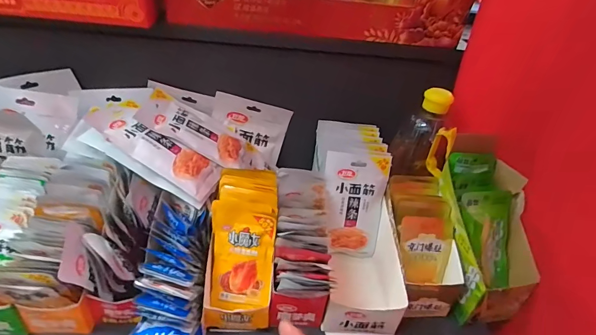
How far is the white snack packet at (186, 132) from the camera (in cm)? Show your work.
Opposite edges: (143, 104), (249, 164)
Real span ≈ 19.1 cm
Apparent span = sqrt((249 - 143)^2 + (164 - 104)^2) = 122 px
Focal length ≈ 360 px
Depth = focal length * real span / apparent span = 360 * 19.1 / 122 = 56.4 cm
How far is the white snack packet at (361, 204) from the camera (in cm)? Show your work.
Opposite edges: (359, 153), (346, 253)
Real span ≈ 16.3 cm
Apparent span = sqrt((359 - 346)^2 + (253 - 153)^2) = 101 px
Depth = focal length * real span / apparent span = 360 * 16.3 / 101 = 58.1 cm
